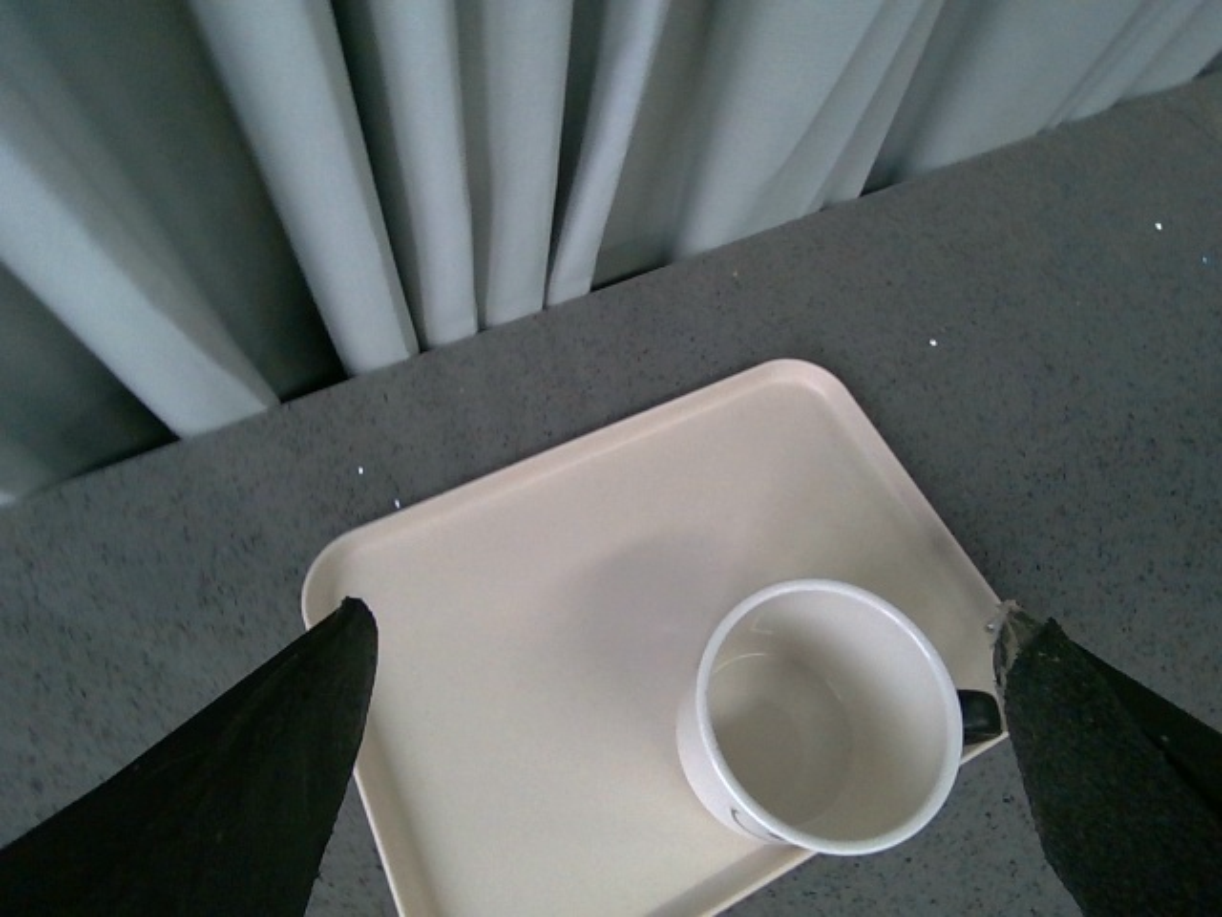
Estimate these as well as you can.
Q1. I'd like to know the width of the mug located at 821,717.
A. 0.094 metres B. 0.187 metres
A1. A

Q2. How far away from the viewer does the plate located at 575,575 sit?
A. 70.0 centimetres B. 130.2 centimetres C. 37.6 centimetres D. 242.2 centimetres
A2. C

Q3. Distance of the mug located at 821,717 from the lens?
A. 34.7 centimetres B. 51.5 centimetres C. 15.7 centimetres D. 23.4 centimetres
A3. A

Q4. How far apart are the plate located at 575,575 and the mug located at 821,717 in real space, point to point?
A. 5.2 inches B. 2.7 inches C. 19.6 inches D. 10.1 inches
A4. A

